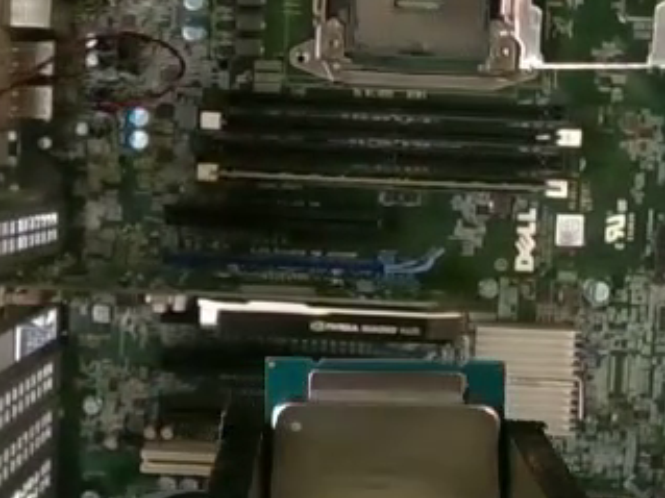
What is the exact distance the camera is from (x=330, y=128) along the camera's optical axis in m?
0.339

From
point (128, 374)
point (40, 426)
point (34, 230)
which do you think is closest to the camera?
point (34, 230)

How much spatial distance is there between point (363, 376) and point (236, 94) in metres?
0.200

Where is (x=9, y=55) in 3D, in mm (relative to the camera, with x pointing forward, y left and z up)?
(318, 127, 76)

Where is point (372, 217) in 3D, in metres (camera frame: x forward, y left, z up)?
(0.346, -0.016, 0.013)

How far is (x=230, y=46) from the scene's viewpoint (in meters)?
0.338

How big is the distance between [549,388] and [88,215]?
20.7 centimetres

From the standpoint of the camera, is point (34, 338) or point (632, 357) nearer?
point (34, 338)

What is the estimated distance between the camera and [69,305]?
351 millimetres

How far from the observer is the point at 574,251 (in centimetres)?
34.9

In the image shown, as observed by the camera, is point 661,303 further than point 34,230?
Yes

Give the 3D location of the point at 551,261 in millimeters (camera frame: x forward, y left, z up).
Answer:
(350, -92, -5)

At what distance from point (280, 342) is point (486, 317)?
8.8 centimetres

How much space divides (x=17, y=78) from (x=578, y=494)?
27.6cm

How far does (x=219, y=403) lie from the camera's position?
354mm

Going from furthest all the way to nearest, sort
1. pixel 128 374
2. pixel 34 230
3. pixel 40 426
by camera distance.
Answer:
pixel 128 374 > pixel 40 426 > pixel 34 230

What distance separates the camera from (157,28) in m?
0.338

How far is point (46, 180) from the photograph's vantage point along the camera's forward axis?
0.338 meters

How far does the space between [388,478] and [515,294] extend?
206 millimetres

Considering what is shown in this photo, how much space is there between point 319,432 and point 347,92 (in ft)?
0.688

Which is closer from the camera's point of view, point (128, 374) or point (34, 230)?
point (34, 230)

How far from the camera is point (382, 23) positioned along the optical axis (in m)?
0.336

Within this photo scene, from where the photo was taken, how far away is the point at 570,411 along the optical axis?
350 millimetres
